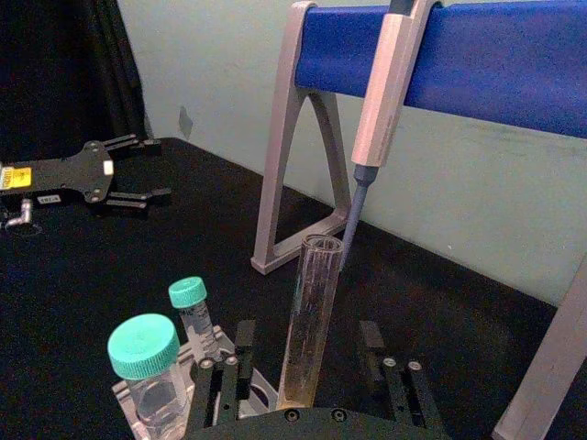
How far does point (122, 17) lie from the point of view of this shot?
Its depth is about 84.1 cm.

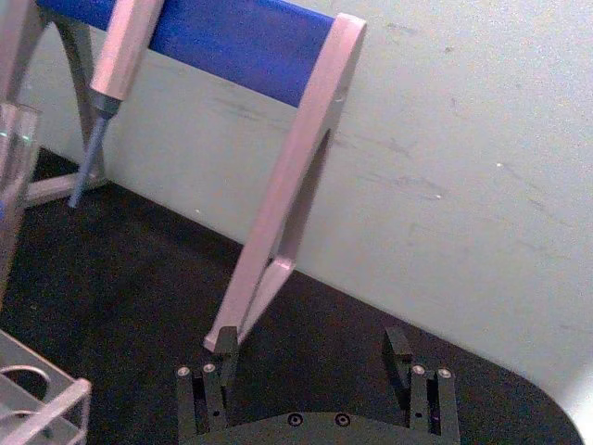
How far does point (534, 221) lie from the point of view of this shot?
Its depth is about 36.1 cm.

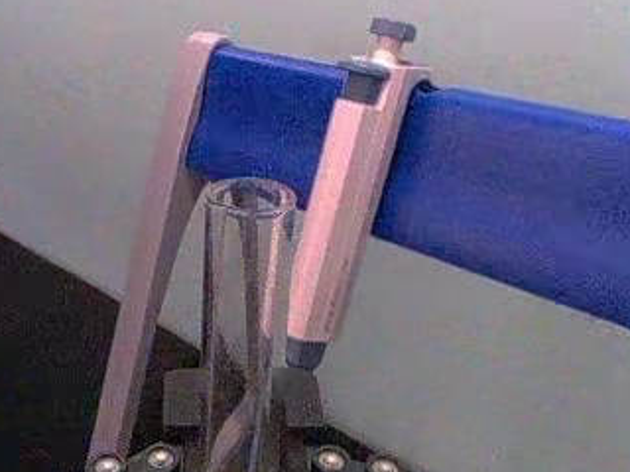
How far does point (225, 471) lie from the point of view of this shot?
Its depth is about 14.6 cm.

